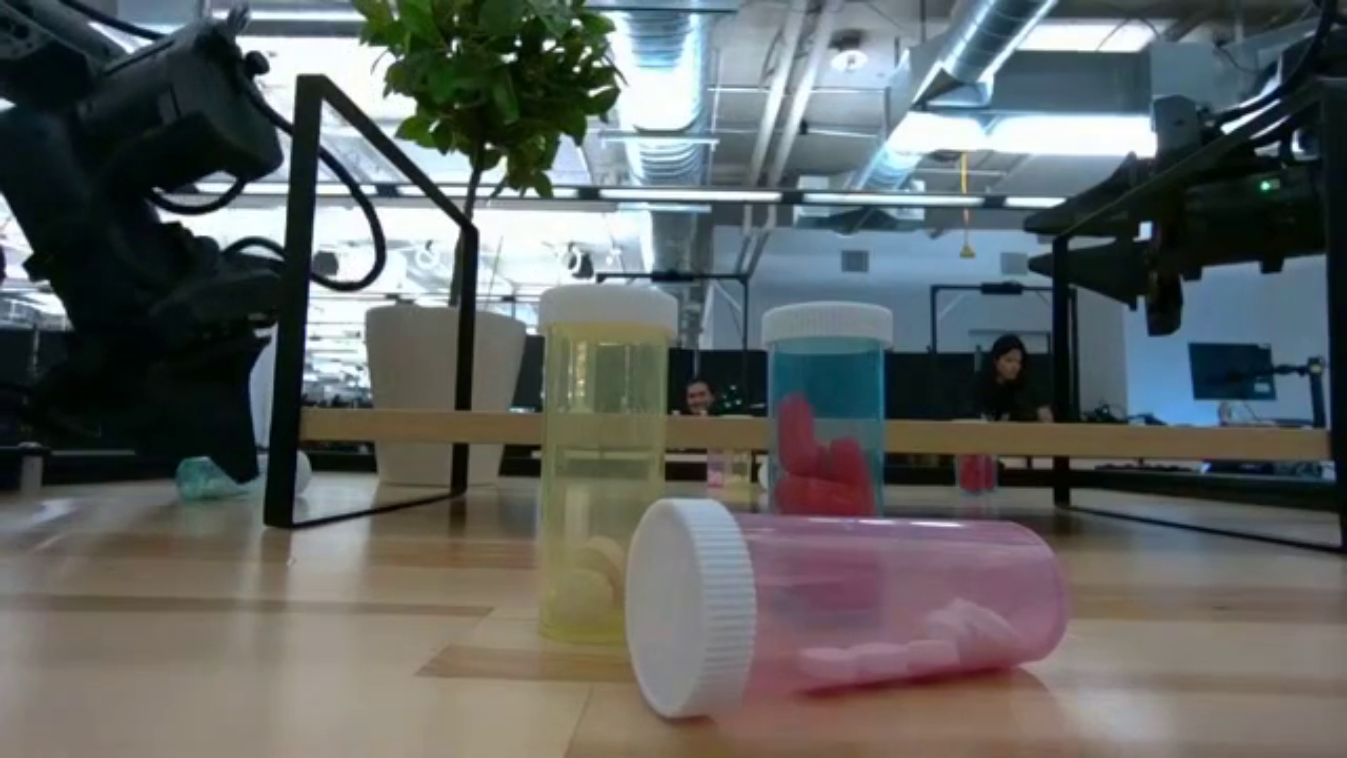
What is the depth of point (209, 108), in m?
0.328
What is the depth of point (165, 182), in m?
0.351
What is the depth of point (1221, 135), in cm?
45.7
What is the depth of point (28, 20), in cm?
32.8
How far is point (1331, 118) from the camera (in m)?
0.411
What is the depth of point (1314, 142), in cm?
44.4
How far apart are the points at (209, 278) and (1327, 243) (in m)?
0.621
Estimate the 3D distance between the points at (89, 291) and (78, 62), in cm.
11.1
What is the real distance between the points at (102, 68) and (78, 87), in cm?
1.9
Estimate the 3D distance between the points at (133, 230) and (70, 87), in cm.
8.7
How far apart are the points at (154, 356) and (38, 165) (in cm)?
10.3
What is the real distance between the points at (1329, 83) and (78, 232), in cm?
69.9
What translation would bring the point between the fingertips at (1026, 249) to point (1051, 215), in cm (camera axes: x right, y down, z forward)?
0.1, -1.8, -3.2
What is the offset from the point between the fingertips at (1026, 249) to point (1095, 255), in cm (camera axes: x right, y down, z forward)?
5.1, 0.5, -0.1
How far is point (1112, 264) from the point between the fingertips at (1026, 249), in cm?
6.0
